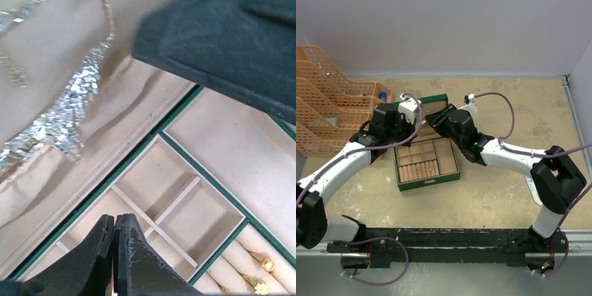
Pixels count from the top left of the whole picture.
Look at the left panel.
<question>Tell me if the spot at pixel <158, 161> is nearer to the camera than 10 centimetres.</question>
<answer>no</answer>
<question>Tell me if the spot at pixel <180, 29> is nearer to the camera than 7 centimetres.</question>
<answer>no</answer>
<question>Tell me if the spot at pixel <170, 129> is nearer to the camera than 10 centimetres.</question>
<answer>no</answer>
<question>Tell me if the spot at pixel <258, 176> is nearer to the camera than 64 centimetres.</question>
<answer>yes</answer>
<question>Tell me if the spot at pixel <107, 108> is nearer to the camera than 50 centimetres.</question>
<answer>yes</answer>
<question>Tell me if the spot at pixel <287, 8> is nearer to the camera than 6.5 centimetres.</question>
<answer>no</answer>
